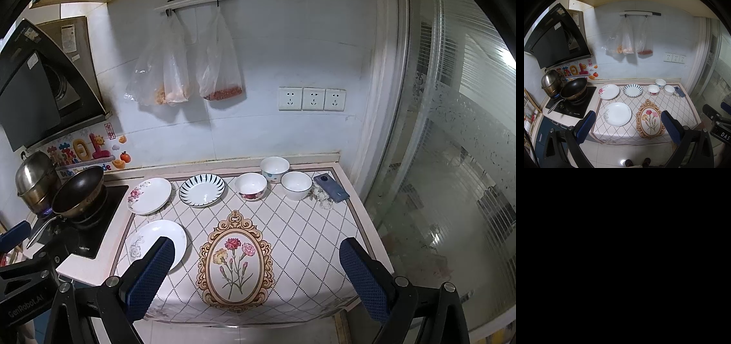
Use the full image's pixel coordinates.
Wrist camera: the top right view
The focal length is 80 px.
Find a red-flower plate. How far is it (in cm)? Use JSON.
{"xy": [608, 91], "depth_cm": 78.3}
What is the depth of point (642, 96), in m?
0.718
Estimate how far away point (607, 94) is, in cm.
75.6
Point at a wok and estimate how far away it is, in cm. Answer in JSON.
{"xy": [573, 89], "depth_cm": 72.8}
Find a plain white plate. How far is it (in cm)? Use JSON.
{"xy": [617, 114], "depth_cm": 58.3}
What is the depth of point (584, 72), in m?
0.813
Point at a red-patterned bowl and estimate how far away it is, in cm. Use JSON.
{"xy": [653, 89], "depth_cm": 72.7}
